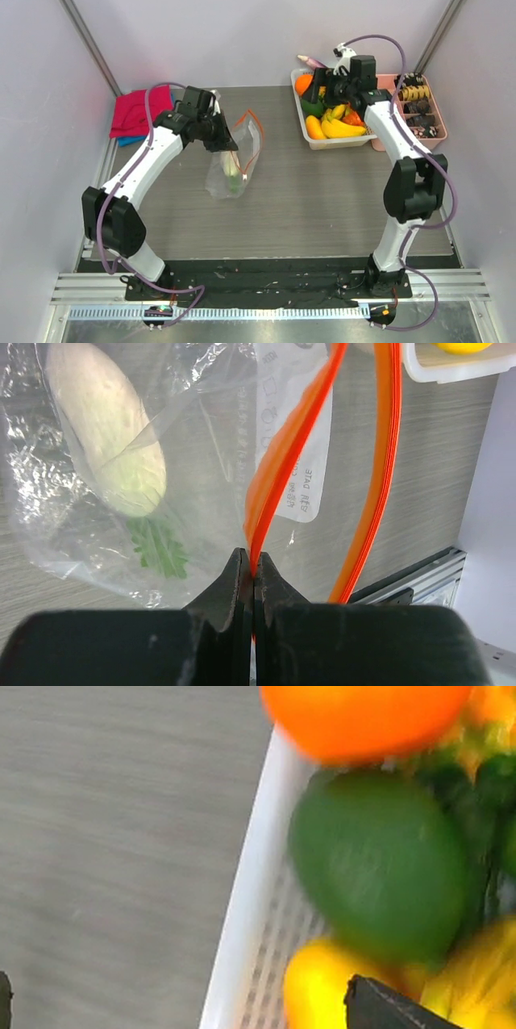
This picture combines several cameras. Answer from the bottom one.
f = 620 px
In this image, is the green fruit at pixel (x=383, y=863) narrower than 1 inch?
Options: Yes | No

No

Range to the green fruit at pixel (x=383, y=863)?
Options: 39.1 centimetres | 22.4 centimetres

22.4 centimetres

